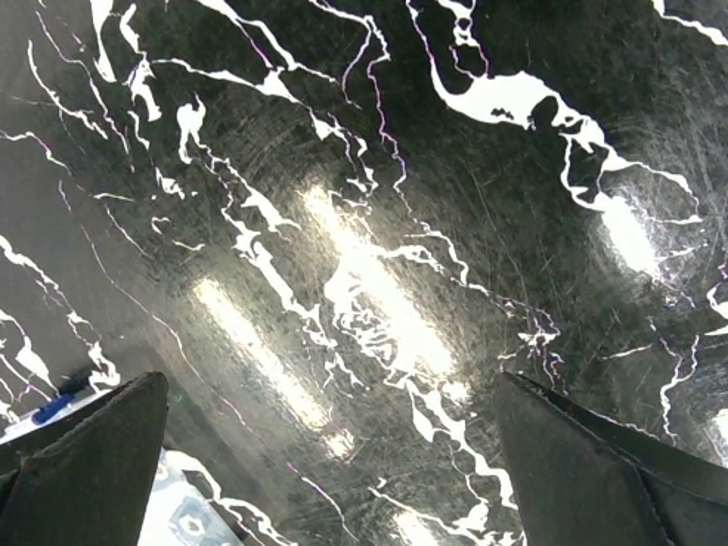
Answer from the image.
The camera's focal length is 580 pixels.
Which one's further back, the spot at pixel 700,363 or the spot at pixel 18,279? spot at pixel 18,279
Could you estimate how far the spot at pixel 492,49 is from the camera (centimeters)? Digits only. 16.8
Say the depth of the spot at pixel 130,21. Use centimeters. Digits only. 18.9
